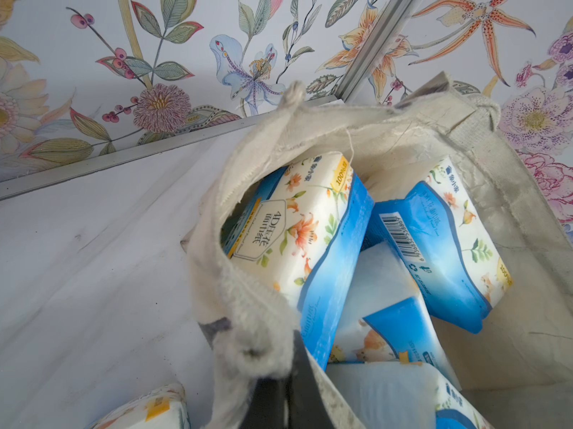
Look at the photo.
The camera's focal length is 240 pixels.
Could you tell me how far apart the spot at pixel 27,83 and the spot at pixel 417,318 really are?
0.424 m
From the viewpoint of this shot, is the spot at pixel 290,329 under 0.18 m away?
yes
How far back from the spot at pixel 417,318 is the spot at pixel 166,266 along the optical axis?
0.132 m
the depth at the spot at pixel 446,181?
0.188 m
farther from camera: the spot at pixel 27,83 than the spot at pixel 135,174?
no
